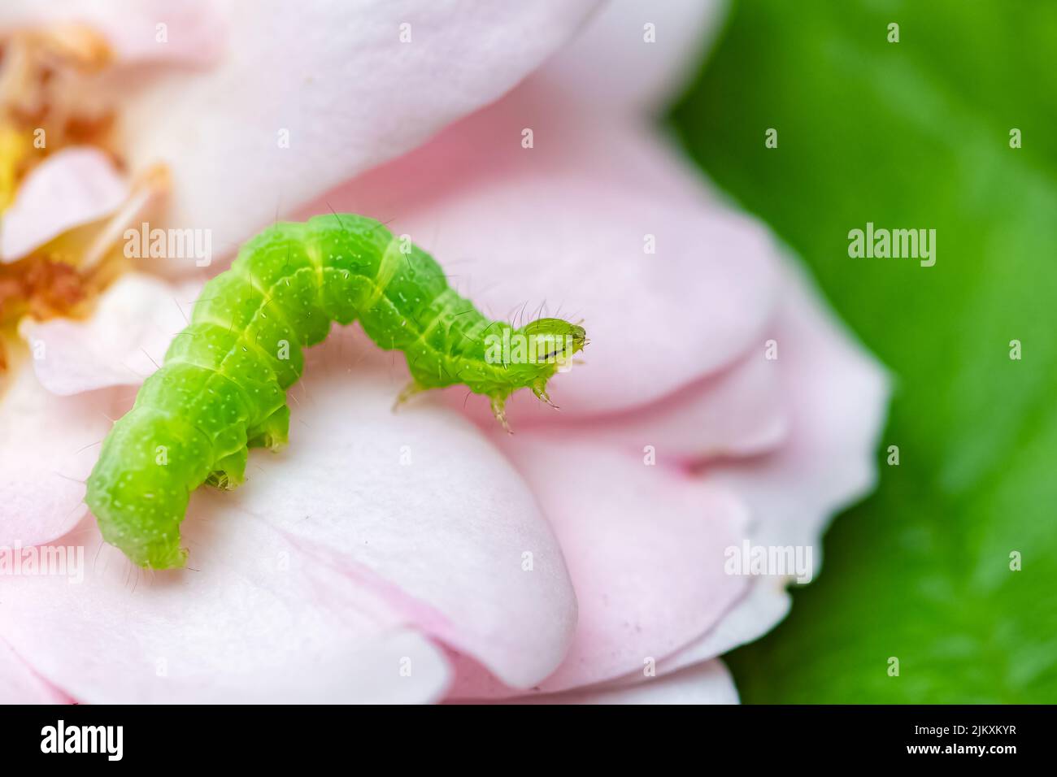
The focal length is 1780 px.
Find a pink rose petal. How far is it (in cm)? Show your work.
Location: (581, 245)
Edges: (407, 157), (759, 331)
Size in pixels = sqrt((759 - 407)^2 + (331 - 157)^2) = 393 px
True size: about 1.7 cm
Distance from the camera = focal length * true size / size in pixels = 1780 * 1.7 / 393 = 7.7 cm
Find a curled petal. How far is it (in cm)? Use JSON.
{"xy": [110, 336], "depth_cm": 7.2}
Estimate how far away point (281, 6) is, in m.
0.073
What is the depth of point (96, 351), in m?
0.071
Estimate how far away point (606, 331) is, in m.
0.074
